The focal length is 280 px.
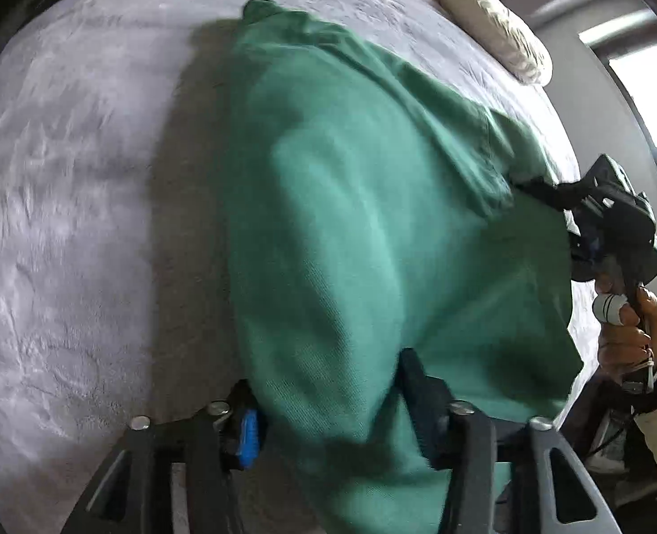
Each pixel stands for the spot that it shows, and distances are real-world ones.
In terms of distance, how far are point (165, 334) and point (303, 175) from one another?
0.303 ft

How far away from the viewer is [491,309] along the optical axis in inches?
5.02

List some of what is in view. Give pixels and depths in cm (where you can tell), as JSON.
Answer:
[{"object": "cream quilted pillow", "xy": [499, 28]}, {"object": "grey plush bedspread", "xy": [70, 212]}, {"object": "green garment", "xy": [360, 229], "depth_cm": 9.1}]

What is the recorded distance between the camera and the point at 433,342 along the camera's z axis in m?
0.12

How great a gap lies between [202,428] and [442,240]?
0.13m

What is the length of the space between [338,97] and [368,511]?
0.566 feet

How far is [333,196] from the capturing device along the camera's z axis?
87mm

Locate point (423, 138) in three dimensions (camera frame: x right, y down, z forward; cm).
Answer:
(4.8, -6.7, 12.6)

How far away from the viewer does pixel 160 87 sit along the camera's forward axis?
12.4 cm

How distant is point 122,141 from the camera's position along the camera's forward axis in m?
0.11

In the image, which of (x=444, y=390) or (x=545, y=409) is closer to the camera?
(x=444, y=390)

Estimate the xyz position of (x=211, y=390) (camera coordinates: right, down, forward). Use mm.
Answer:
(-55, 57, 112)

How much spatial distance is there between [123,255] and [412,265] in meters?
0.14

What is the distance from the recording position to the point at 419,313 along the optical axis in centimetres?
12.1

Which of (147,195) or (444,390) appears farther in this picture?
(147,195)

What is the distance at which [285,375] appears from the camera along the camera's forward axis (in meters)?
0.08

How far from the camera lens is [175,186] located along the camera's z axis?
123 mm

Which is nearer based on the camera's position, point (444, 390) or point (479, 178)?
point (444, 390)
